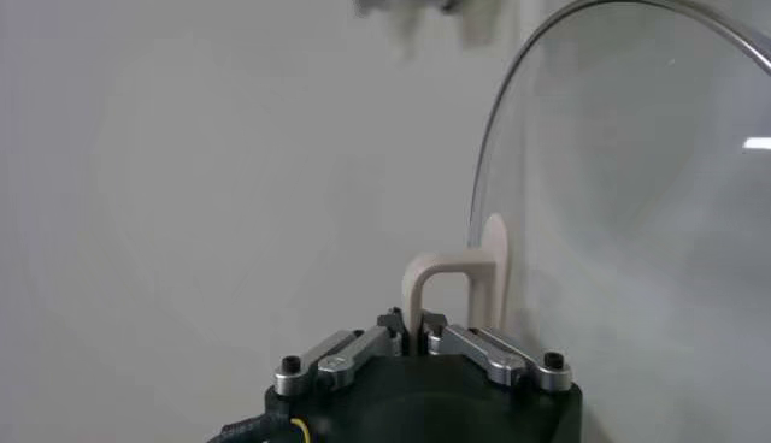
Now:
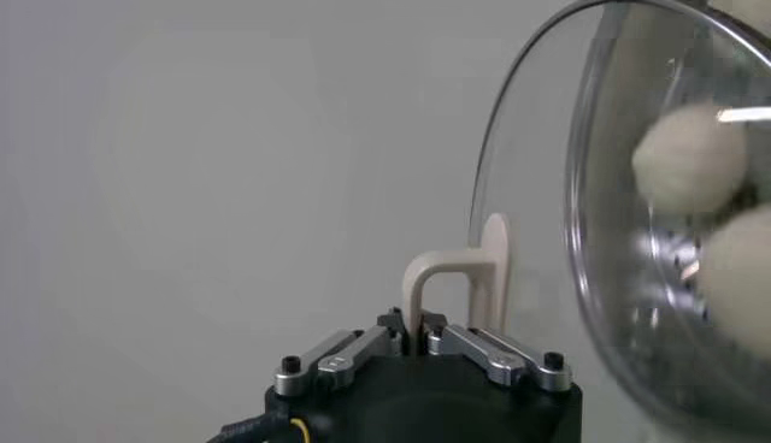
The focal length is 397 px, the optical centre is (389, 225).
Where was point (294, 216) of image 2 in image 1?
[161, 77]
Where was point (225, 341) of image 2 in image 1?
[121, 216]
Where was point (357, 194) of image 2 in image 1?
[215, 45]
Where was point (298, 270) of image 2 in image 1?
[175, 131]
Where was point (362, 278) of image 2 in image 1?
[236, 128]
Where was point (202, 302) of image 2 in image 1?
[91, 181]
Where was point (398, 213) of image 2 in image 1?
[257, 58]
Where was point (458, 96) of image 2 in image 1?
out of view
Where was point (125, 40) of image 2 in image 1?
out of view
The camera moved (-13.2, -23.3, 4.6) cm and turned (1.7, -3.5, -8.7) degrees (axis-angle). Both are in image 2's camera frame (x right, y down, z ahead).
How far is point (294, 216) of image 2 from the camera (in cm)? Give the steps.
Match in image 1: (161, 77)
Lens distortion: small
Corrected for the turn = (161, 77) rotated by (-1.7, 3.5, 8.7) degrees = (217, 65)
Shift in y = 65 - 216 = -151 px
Pixels from centre = 65 - 225 = -160 px
Depth = (focal length * move down - pixels from centre * move ahead) / shift = (397 * (-23.3) - (-160) * 4.6) / (-151) = (-9250.1 - (-736)) / (-151) = -8514.1 / (-151) = 56.4 cm
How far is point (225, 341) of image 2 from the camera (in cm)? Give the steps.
Match in image 1: (121, 216)
Lens distortion: small
Corrected for the turn = (121, 216) rotated by (-1.7, 3.5, 8.7) degrees = (159, 191)
Shift in y = 191 - 341 = -150 px
Pixels from centre = 191 - 225 = -34 px
Depth = (focal length * move down - pixels from centre * move ahead) / shift = (397 * (-23.3) - (-34) * 4.6) / (-150) = (-9250.1 - (-156.4)) / (-150) = -9093.7 / (-150) = 60.6 cm
